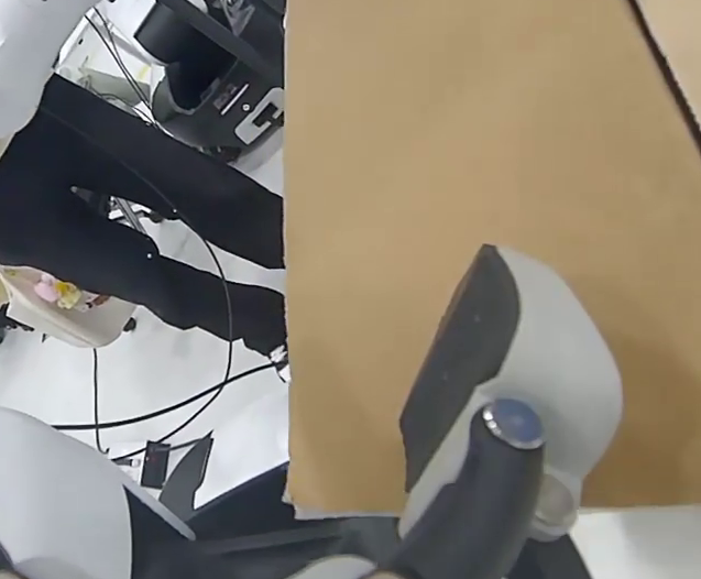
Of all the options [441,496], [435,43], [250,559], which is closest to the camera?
[441,496]

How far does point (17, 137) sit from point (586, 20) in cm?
80.3

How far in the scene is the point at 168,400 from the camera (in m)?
1.394

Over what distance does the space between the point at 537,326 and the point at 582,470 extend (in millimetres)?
21

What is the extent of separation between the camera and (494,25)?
0.569ft

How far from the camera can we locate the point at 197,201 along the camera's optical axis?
0.946 metres

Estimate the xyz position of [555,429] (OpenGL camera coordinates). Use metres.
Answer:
(0.028, -0.020, -0.085)

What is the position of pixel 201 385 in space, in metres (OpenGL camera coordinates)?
(-0.374, -0.258, -1.329)

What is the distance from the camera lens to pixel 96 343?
123.6 cm

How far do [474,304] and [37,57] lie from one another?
0.458m

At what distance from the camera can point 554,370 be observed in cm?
8.5

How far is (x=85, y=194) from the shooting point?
861 millimetres

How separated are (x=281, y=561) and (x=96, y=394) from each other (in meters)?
1.153

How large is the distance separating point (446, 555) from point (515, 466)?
0.049ft

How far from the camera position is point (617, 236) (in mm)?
141

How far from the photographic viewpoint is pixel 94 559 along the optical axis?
1.316ft

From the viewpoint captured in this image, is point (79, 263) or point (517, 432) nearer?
point (517, 432)

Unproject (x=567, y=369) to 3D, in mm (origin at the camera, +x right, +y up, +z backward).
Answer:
(30, -12, -85)

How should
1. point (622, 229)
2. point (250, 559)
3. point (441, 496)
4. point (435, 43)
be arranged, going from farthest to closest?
point (250, 559) > point (435, 43) > point (622, 229) > point (441, 496)

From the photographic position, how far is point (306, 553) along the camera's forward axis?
767mm

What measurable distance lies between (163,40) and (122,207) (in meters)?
0.527

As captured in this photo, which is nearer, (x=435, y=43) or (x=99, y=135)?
(x=435, y=43)
